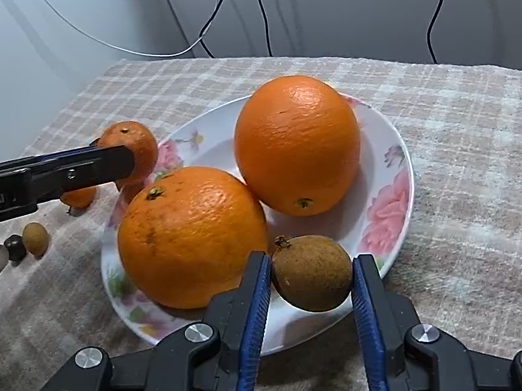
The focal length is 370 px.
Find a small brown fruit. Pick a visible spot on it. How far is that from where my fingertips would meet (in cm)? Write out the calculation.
Where the fingertips would meet: at (310, 272), depth ≈ 12.9 cm
Small brown fruit: at (311, 272), depth ≈ 11.0 cm
Forward = object depth - fingertip depth = 11.0 - 12.9 = -1.9 cm
Right of the fingertips ≈ 0.0 cm
Down from the fingertips ≈ -0.5 cm
Total distance = sqrt(forward^2 + right^2 + down^2) = sqrt((-1.9)^2 + 0.0^2 + (-0.5)^2) = 2.0 cm
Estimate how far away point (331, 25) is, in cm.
48.6
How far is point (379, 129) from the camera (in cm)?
19.7
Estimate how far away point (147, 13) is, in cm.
56.3
